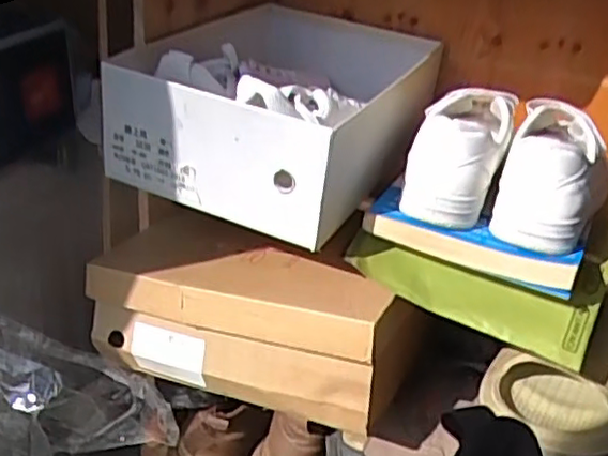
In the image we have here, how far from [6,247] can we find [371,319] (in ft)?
1.223

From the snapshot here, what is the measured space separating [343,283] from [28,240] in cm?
32.3

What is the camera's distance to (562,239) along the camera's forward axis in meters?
0.510

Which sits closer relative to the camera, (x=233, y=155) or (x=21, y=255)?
(x=233, y=155)

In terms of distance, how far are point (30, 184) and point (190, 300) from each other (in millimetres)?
233

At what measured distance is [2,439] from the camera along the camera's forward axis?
1.947 ft

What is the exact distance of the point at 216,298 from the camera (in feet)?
1.805

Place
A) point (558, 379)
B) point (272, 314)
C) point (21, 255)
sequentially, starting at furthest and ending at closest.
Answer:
1. point (21, 255)
2. point (558, 379)
3. point (272, 314)

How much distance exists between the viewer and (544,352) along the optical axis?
51.9 centimetres

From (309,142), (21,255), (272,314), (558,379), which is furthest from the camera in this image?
(21,255)

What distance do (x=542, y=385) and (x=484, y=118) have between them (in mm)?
230

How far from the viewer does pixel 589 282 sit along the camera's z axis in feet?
1.772

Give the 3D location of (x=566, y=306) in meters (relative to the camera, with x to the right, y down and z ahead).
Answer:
(0.197, 0.059, 0.529)

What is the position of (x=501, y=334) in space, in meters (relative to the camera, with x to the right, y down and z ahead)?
(0.148, 0.080, 0.530)

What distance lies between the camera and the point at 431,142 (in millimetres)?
526

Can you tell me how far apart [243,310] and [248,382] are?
0.064 metres

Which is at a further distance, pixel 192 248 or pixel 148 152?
pixel 192 248

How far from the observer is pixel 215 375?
577 mm

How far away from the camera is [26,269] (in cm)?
69.3

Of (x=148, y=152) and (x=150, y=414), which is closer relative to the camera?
(x=148, y=152)

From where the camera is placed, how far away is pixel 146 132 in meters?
0.532

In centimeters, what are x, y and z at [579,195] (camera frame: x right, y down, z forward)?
(19.8, -2.3, 50.6)

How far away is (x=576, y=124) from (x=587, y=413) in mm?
230
